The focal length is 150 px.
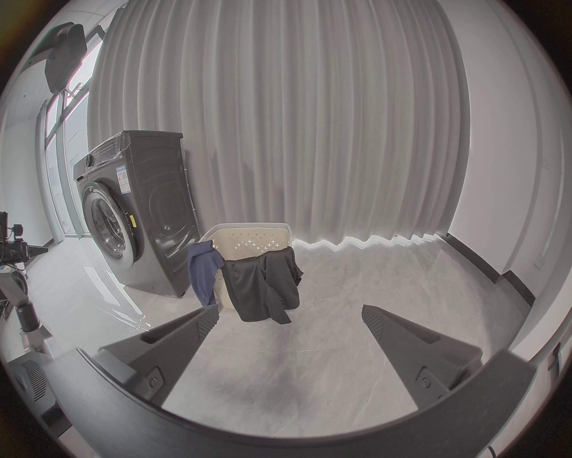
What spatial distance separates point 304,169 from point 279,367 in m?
1.017

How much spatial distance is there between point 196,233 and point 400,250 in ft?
4.908

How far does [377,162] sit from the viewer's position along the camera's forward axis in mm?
883

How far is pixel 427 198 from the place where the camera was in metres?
0.987

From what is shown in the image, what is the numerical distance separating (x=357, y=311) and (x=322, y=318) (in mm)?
174

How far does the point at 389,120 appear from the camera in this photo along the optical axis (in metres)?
0.744

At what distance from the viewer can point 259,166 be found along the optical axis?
0.895m

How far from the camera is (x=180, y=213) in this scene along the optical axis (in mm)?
746

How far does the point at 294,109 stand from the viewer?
0.756 meters

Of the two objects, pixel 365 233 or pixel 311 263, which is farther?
pixel 365 233

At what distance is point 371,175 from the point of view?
3.103 feet

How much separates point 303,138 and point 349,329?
1037 millimetres

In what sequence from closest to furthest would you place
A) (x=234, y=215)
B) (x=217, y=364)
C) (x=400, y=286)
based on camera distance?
(x=217, y=364), (x=400, y=286), (x=234, y=215)

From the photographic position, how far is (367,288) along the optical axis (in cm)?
76.8

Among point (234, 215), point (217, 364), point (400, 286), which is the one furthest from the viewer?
point (234, 215)

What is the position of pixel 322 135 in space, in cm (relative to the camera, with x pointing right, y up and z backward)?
(21.5, 54.7, -81.8)

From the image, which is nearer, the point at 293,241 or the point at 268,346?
the point at 268,346

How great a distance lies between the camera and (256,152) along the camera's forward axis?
0.849 meters

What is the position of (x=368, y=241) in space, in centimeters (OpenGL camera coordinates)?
(68.1, -10.7, -120.1)

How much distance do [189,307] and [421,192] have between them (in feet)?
5.630

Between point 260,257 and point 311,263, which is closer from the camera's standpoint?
point 260,257

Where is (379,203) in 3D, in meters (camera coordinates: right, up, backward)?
(0.677, 0.181, -1.019)

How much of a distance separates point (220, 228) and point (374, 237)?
1167mm
